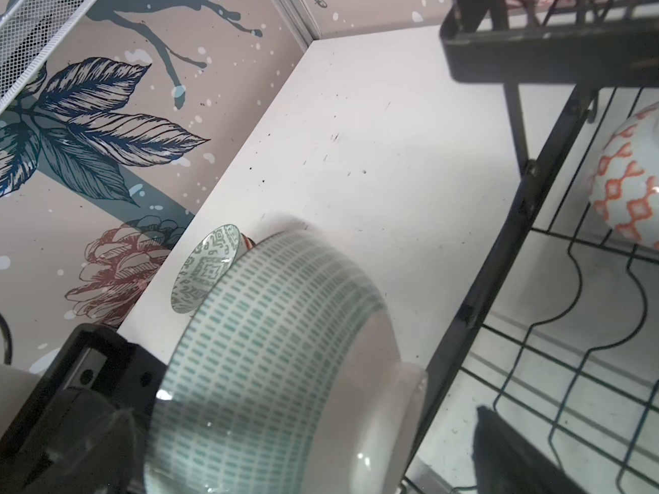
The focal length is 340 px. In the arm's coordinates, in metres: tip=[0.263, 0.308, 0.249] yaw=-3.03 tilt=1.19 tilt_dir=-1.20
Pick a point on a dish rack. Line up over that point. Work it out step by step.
Dish rack: pixel (651, 444)
Where the gripper would land: (305, 427)
Offset right in the picture: about 0.111 m
Offset up in the picture: about 0.016 m, ignoring height (the point only appears below the landing spot because of the viewpoint)
Picture right, in the arm's axes = (cos(yaw), sin(yaw)) = (cos(-3.03), sin(-3.03)) = (-0.994, -0.111)
Picture up, in the arm's axes = (-sin(yaw), cos(yaw)) = (0.111, -0.994)
Move = offset right * picture right + offset up * picture up = 0.111 * (-0.994, -0.111) + 0.016 * (0.111, -0.994) = (-0.109, -0.028) m
Target = tip + move = (0.263, 0.308) + (-0.109, -0.028) = (0.154, 0.280) m
Distance to move = sqrt((-0.109)^2 + (-0.028)^2) = 0.113 m
Lined up already (within 0.02 m)? 0.113 >= 0.02, so no
